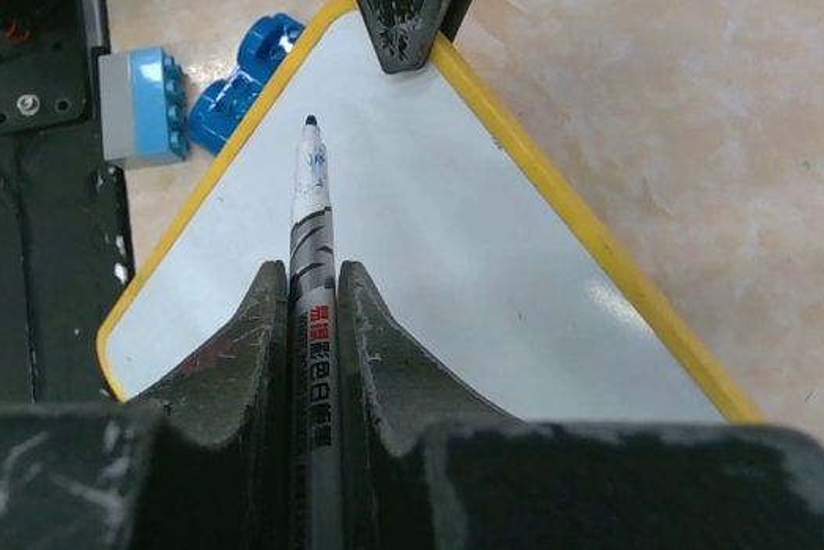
Do you know how far the fingertips are from the marker at (317,471)?
5.6 cm.
